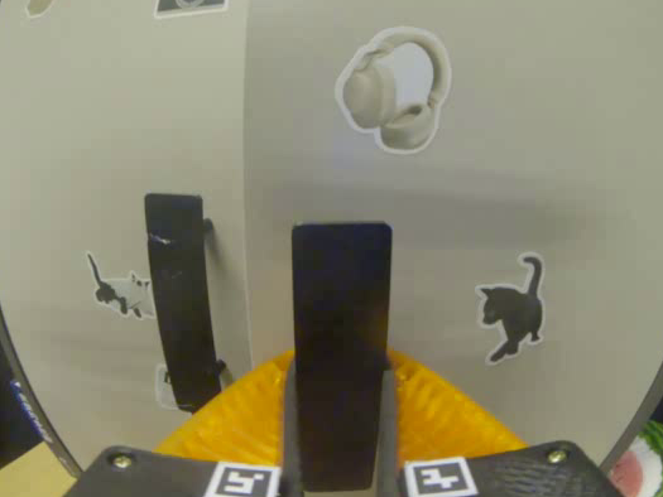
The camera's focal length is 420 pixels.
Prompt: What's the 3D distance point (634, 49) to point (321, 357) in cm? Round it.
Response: Roughly 20 cm in a straight line.

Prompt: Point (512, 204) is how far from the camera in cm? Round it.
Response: 15 cm.

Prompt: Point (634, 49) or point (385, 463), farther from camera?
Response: Point (634, 49) is farther.

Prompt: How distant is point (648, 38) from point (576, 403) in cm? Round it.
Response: Just about 22 cm.

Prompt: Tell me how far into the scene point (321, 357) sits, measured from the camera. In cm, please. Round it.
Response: I'd say 12 cm.

